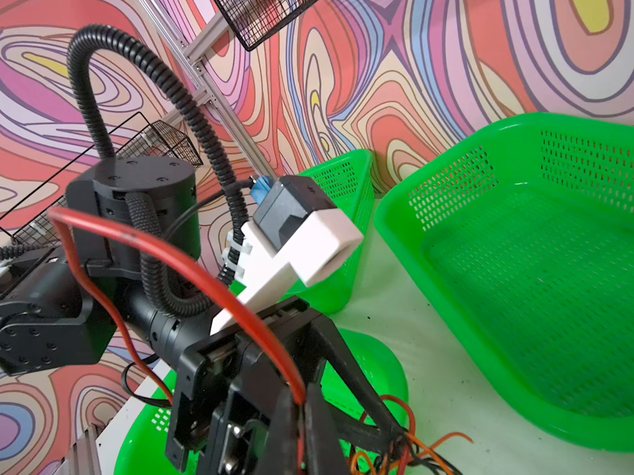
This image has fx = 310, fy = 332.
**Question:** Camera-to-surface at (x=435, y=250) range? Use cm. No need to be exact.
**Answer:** 50 centimetres

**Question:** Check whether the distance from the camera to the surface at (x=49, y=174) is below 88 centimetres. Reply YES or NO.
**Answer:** YES

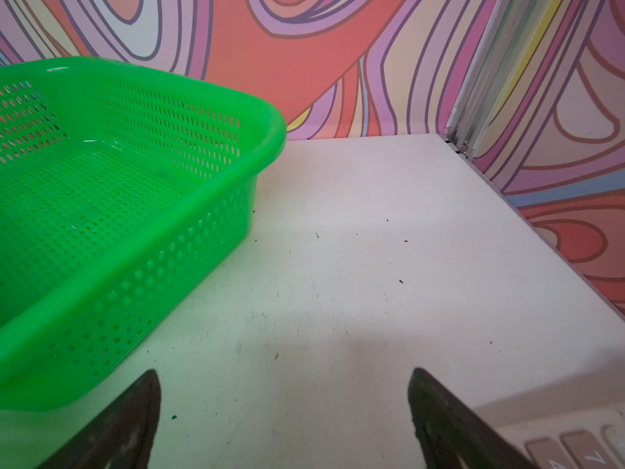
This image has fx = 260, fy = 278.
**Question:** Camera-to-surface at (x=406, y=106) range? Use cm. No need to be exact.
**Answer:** 41 centimetres

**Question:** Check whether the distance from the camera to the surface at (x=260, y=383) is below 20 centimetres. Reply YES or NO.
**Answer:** YES

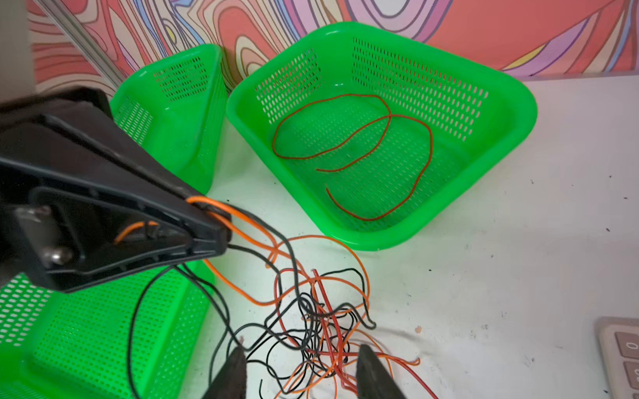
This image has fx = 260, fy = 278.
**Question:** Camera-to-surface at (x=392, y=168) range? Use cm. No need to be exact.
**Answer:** 40 centimetres

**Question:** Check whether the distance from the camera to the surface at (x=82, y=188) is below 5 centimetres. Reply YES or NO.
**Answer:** NO

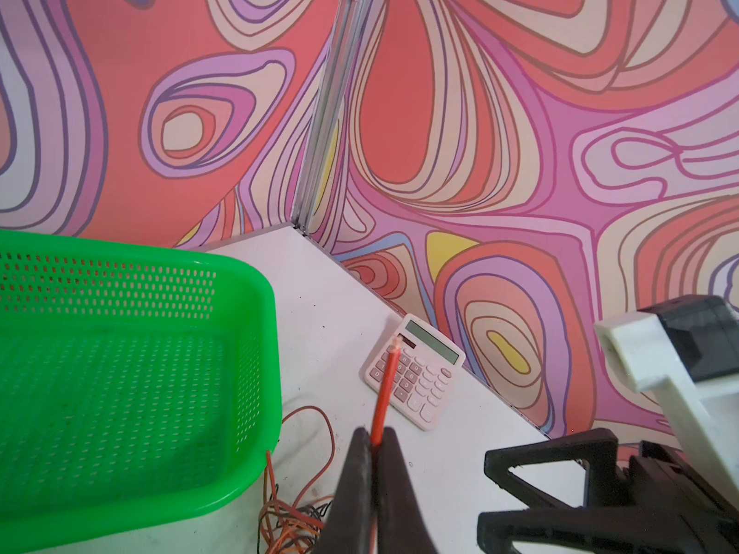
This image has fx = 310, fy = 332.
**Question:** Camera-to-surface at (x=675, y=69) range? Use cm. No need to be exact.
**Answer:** 34 centimetres

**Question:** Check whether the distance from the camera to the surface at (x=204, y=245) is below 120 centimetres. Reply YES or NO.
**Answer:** YES

